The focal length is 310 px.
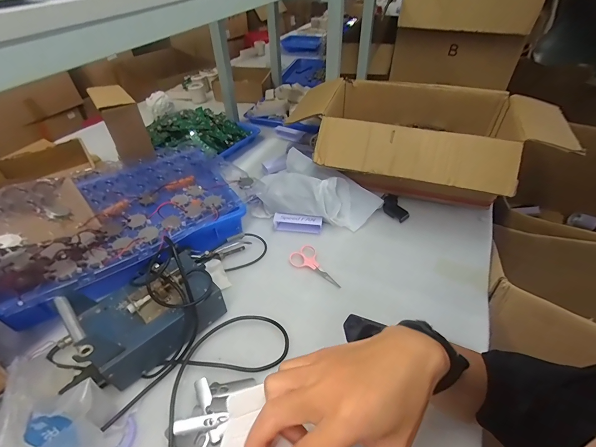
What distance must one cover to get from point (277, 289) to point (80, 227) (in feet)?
1.146

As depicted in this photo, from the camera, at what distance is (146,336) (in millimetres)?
424

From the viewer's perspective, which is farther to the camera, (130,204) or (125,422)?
(130,204)

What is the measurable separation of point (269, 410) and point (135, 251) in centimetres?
38.9

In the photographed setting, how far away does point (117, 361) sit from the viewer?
40.0 cm

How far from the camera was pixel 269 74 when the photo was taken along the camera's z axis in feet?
3.836

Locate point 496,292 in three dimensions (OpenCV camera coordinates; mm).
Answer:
(334, 117, 526)

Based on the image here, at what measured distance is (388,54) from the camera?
3.739 feet

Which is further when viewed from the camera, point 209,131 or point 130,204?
point 209,131

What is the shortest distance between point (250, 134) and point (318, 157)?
380 millimetres

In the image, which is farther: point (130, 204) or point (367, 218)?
point (367, 218)

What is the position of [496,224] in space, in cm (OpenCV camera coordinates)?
(47.0, 0.2, 73.8)

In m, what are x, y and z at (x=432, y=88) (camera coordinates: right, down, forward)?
(0.328, -0.330, 0.760)

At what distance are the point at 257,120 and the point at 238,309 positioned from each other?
687 millimetres

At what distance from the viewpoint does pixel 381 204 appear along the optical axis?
0.681m

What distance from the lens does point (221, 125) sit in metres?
0.920

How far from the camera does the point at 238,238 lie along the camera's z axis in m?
0.620

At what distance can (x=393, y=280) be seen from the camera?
1.905 feet

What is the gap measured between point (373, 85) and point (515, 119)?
14.13 inches

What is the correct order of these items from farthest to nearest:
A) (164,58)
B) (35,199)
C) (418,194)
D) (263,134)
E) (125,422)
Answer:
(164,58), (263,134), (418,194), (35,199), (125,422)

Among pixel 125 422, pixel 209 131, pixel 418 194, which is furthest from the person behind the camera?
pixel 209 131

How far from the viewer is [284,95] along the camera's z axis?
3.323 ft

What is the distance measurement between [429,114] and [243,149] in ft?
1.730
